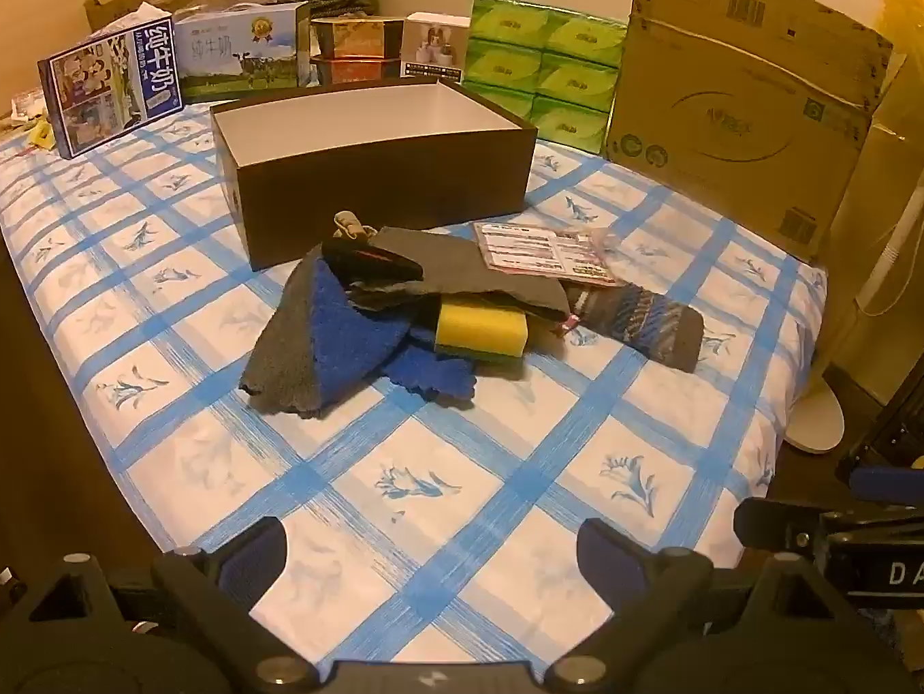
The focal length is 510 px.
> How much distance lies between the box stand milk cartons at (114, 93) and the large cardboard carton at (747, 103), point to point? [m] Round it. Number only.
1.10
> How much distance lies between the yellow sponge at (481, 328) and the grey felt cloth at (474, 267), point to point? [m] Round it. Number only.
0.08
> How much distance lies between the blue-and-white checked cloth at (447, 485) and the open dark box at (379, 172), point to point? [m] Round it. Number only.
0.32
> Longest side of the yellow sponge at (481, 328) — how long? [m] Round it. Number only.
0.07
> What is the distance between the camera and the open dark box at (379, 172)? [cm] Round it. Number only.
47
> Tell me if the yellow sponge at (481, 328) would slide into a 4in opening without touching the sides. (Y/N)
Y
